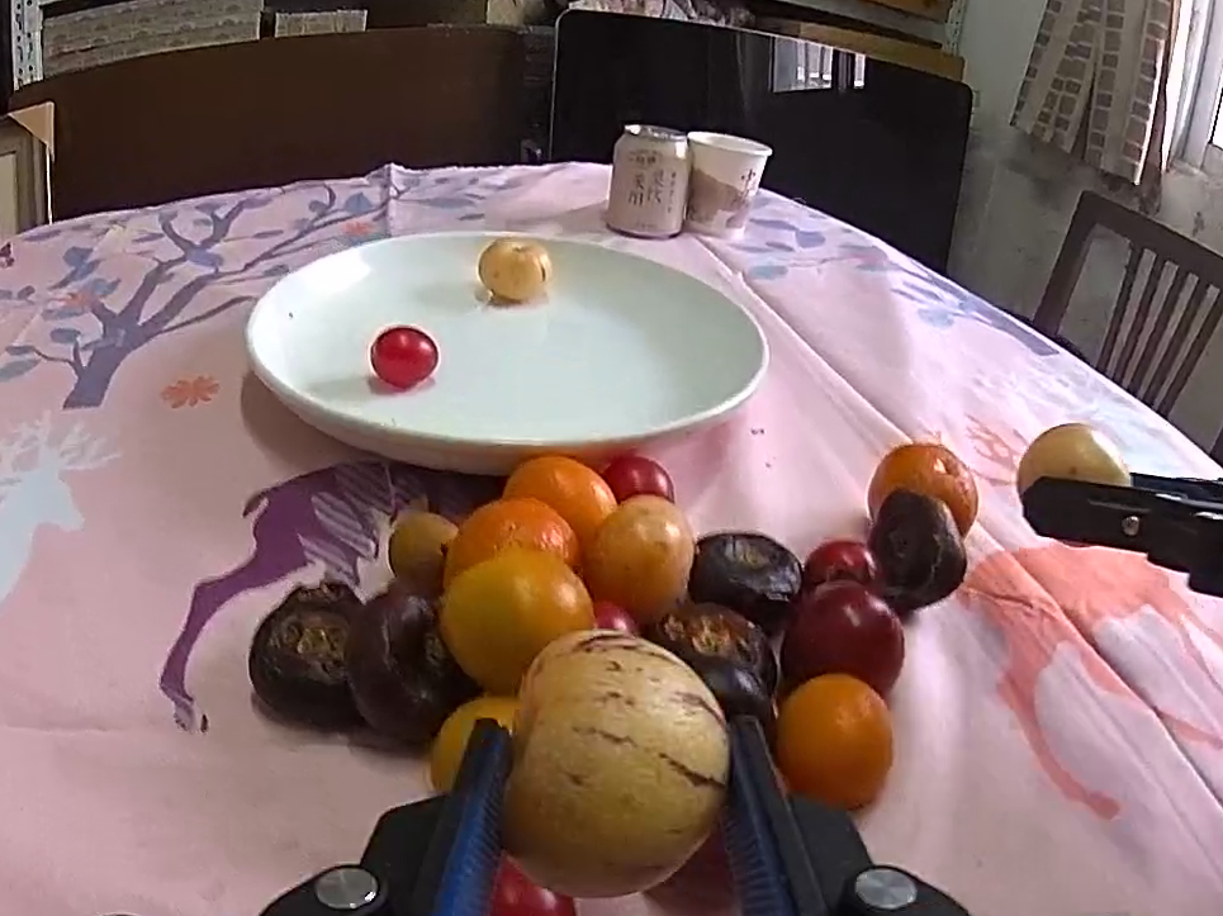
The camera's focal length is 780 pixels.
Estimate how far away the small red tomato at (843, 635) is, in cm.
23.8
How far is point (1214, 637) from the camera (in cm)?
27.4
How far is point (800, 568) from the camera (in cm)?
26.7
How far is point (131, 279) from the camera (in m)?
0.46
